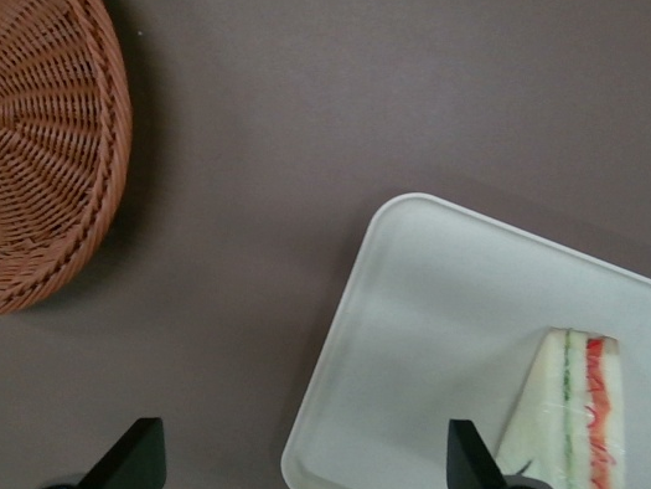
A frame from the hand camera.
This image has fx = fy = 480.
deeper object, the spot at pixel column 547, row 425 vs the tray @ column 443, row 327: The tray @ column 443, row 327
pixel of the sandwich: column 572, row 413
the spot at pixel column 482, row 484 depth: 10.8 centimeters
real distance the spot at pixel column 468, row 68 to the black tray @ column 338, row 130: Not in the image
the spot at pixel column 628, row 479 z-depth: 34.2 centimeters
